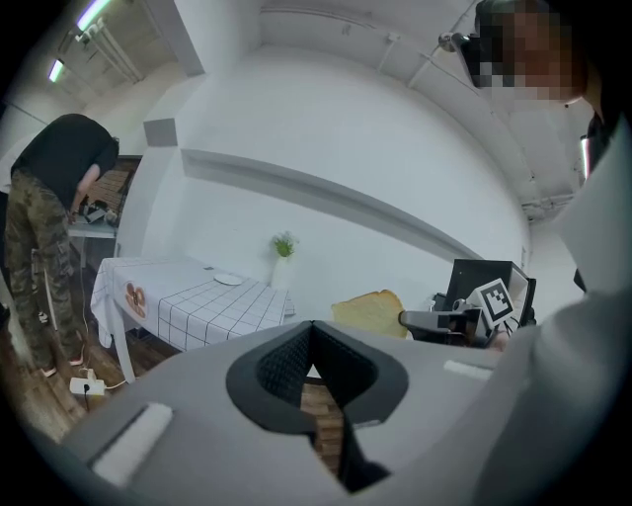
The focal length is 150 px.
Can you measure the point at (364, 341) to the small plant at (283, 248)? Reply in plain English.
Roughly 82.1 cm.
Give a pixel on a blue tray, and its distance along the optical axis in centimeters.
I don't see any blue tray in this image.
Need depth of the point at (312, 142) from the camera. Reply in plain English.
I'd estimate 82.2 cm.
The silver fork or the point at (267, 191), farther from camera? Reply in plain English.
I don't see a silver fork.
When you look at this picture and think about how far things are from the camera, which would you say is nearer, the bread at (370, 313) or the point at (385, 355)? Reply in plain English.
The point at (385, 355), by the look of it.
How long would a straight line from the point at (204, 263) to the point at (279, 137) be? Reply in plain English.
It comes to 96.4 cm.
